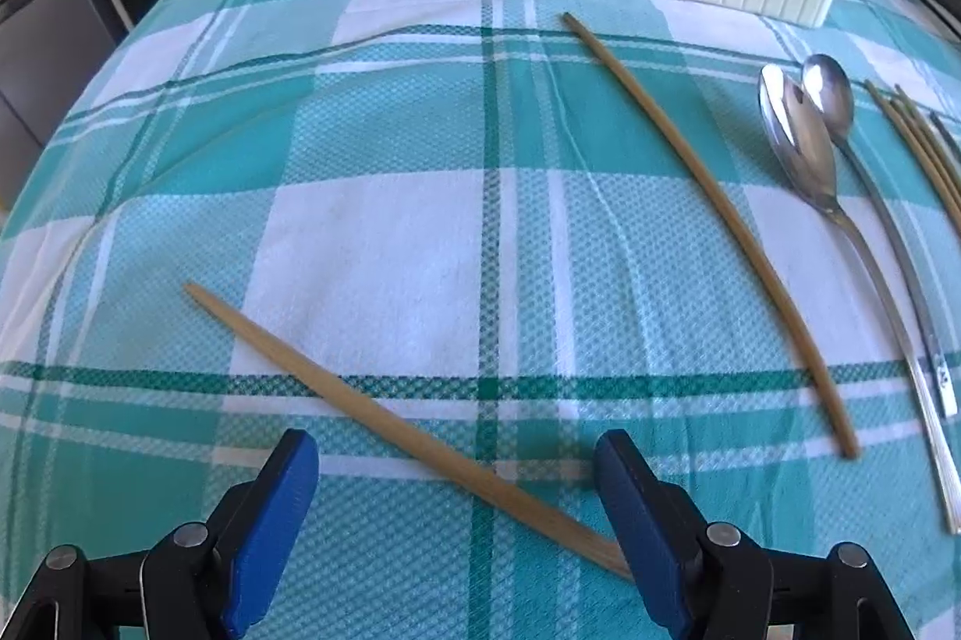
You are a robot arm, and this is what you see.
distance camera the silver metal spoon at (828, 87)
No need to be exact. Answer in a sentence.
The silver metal spoon at (828, 87) sits about 160 mm away.
